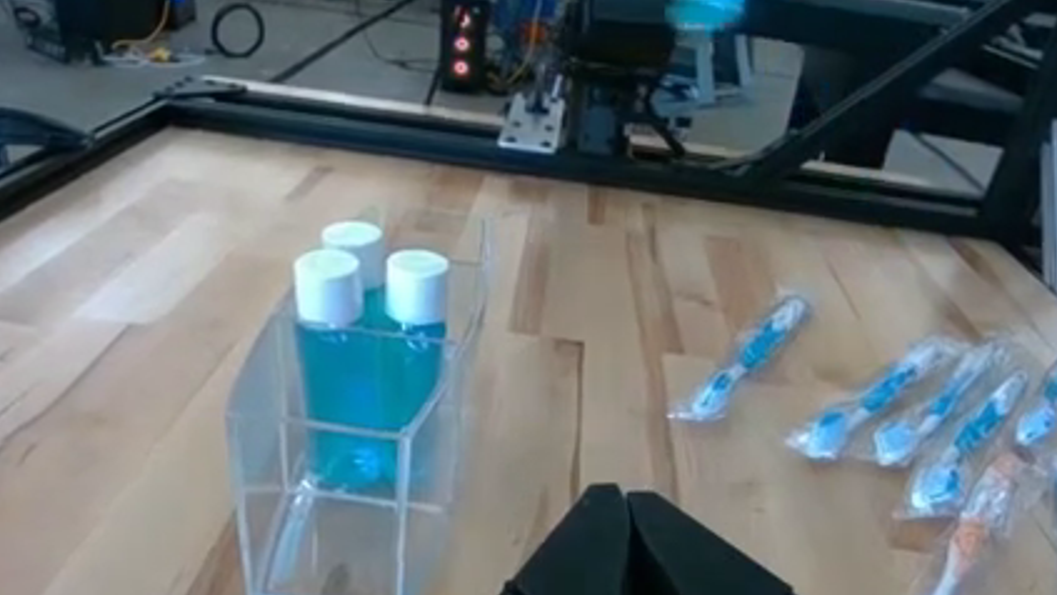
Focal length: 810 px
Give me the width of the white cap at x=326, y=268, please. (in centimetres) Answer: 2.1cm.
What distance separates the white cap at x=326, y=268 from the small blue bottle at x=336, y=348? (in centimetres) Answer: 2.7cm.
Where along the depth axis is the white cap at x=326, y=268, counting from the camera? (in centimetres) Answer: 26.5cm.
